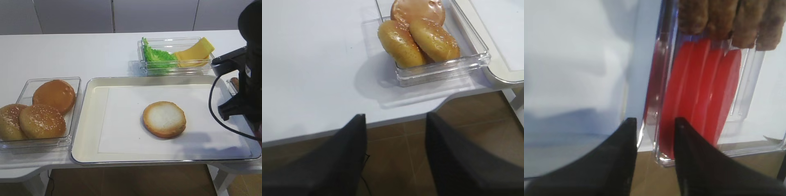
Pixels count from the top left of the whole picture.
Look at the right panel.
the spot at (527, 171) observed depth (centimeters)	14.6
